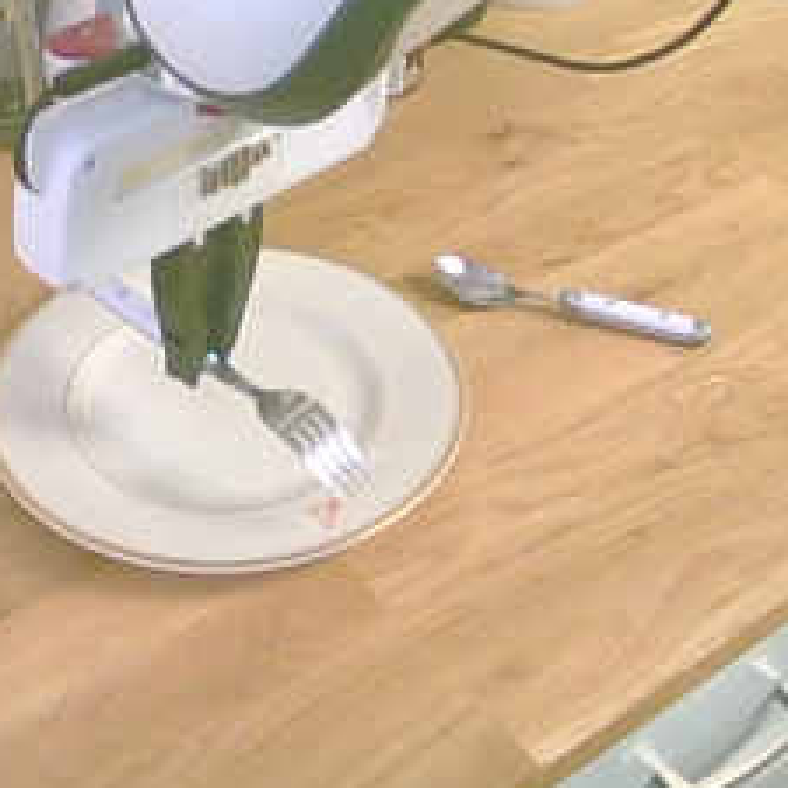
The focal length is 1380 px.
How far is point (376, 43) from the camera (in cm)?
40.0
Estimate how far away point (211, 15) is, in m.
0.41
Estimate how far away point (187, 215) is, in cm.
60.0
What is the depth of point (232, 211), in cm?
62.3
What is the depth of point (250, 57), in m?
0.41
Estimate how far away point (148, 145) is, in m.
0.56
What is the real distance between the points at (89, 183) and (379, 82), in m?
0.17
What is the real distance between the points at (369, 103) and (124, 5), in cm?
15.3
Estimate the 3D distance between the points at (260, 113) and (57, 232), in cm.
14.7
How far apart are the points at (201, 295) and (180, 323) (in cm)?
2.5
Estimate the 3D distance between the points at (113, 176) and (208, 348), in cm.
14.0
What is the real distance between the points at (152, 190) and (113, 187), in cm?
2.0
